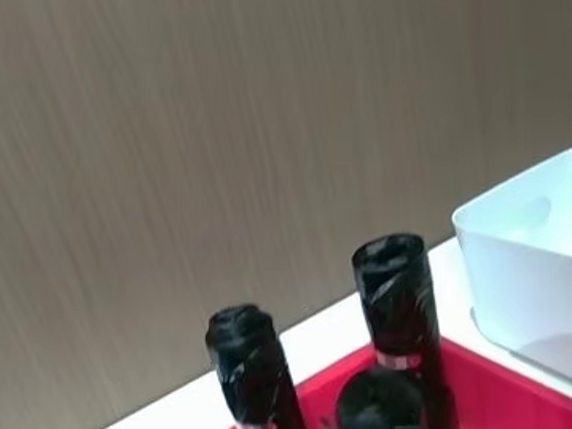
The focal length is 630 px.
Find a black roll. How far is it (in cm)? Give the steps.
Pixel: (246, 351)
Endpoints: (238, 428), (299, 405)
Apparent size = sqrt((299 - 238)**2 + (428 - 405)**2) = 65 px
Actual size ~ 4.0 cm
Distance from the camera = focal length * actual size / apparent size = 630 * 4.0 / 65 = 38.8 cm
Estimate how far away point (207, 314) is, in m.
0.595
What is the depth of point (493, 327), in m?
0.515
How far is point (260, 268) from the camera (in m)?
0.612
